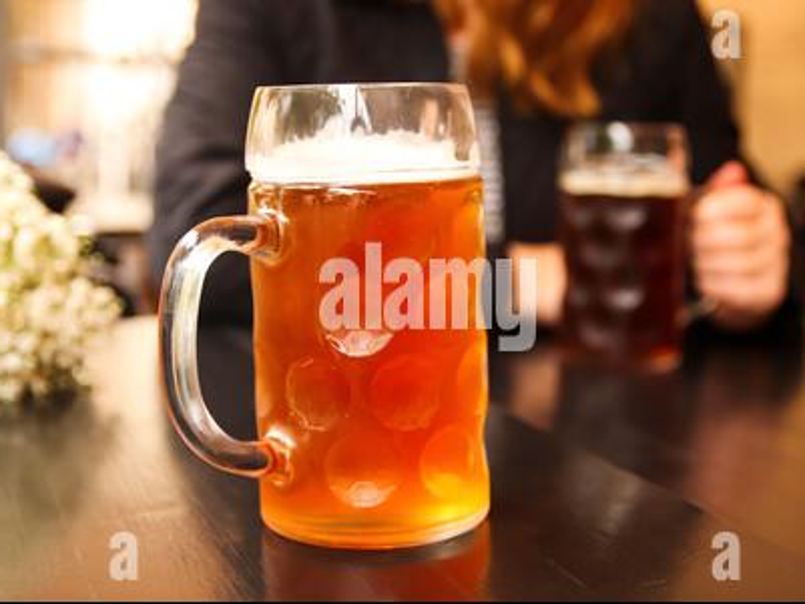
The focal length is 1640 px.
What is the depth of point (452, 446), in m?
0.614
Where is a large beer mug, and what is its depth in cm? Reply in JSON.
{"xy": [350, 318], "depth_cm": 59.9}
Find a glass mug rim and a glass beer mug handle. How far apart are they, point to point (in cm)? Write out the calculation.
Glass mug rim: at (362, 135), depth ≈ 59.8 cm
Glass beer mug handle: at (185, 344), depth ≈ 59.7 cm
Difference across the image ≈ 10.0 cm
Depth difference = 59.8 - 59.7 = 0.1 cm
Total distance = √(difference across the image² + depth difference²) = √(10.0² + 0.1²) = 10.0 cm
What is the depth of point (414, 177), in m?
0.601
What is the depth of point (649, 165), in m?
1.035
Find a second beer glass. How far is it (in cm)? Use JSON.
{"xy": [625, 243], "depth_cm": 105.7}
